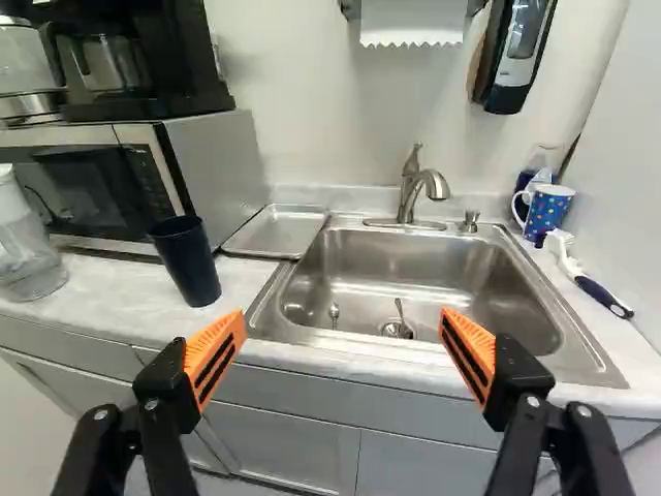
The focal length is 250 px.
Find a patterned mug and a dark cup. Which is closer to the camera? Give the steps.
Patterned mug: at (552, 198), depth ≈ 61.0 cm
Dark cup: at (180, 240), depth ≈ 41.0 cm
Compare the depths: 41.0 < 61.0
Closer: dark cup
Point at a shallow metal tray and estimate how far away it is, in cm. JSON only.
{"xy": [283, 229], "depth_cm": 77.3}
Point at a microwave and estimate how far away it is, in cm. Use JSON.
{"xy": [99, 183], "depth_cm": 51.0}
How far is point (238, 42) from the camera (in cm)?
68.6
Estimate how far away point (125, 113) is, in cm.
46.0
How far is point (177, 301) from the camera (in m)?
0.510
